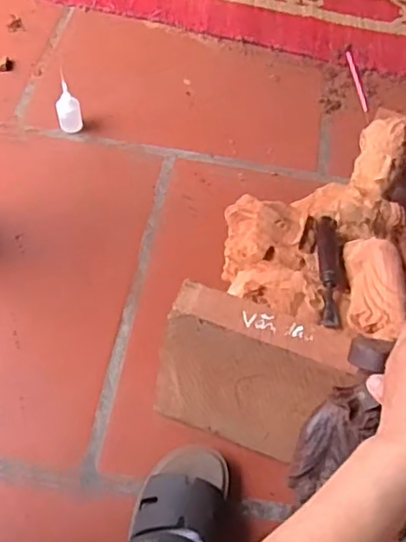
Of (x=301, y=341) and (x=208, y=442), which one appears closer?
(x=301, y=341)

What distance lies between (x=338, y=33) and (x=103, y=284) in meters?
0.711

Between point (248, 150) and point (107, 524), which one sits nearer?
point (107, 524)

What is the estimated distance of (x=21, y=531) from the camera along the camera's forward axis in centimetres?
68.2

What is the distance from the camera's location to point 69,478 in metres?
0.720

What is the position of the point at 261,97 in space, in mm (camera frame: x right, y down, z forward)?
(104, -308, 1070)

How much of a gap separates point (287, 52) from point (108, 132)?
388 mm

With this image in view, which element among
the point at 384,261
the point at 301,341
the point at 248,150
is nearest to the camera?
the point at 301,341

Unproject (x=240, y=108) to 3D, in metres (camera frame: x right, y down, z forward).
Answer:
(0.065, -0.283, 1.053)

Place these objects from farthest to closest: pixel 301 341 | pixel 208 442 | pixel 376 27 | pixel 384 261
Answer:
pixel 376 27 → pixel 208 442 → pixel 384 261 → pixel 301 341

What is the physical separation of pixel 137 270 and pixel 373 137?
0.402m

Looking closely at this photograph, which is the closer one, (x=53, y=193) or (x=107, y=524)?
(x=107, y=524)

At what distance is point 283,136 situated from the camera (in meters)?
1.031

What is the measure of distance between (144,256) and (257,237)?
0.725 feet

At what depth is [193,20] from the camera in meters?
1.169

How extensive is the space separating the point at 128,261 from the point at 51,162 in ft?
0.751

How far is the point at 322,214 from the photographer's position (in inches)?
30.85

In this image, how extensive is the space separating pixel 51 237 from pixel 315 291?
414 millimetres

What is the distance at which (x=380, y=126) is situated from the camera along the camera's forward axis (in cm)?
90.5

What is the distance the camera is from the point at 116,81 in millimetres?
1067

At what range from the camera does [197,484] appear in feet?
2.182

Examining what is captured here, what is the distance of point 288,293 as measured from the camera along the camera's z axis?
0.666m

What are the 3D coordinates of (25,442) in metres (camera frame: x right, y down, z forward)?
(-0.210, 0.202, 0.739)
